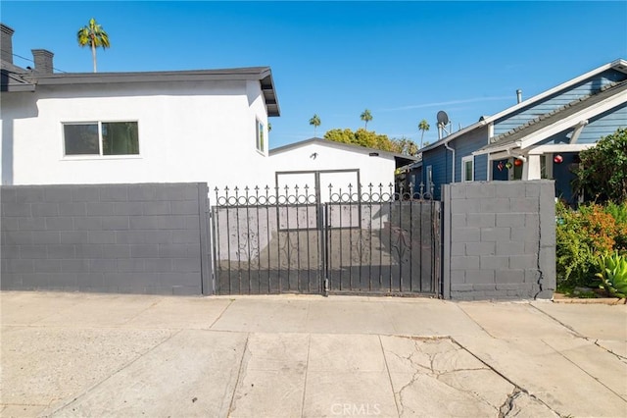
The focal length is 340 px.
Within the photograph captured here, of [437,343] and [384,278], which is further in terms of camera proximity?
[384,278]

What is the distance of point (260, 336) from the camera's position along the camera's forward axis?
4.15 m

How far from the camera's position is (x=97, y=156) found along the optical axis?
8367 millimetres

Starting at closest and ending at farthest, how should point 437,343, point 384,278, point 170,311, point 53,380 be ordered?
1. point 53,380
2. point 437,343
3. point 170,311
4. point 384,278

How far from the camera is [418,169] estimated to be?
21.2 metres

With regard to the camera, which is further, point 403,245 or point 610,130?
point 610,130

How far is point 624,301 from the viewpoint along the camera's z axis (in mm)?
5293

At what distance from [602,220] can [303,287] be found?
5.17 metres

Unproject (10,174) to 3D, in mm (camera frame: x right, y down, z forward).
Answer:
(-7563, -867, 8570)

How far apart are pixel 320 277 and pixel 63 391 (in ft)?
11.9

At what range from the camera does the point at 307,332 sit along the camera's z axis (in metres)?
4.27

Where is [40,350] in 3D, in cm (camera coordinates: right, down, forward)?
(-302, 157, 380)

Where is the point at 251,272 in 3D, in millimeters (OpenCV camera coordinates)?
(-1173, 1192, 6480)

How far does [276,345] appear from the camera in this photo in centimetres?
392

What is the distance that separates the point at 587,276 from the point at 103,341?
726cm

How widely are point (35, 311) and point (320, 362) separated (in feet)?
14.3

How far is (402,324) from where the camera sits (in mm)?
4539

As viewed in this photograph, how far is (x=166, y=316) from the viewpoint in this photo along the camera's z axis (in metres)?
4.81

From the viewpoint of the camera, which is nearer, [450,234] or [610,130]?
[450,234]

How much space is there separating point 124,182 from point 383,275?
6.52m

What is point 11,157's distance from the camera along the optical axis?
8516mm

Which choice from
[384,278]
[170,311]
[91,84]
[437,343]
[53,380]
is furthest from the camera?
[91,84]

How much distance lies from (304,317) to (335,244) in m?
5.03
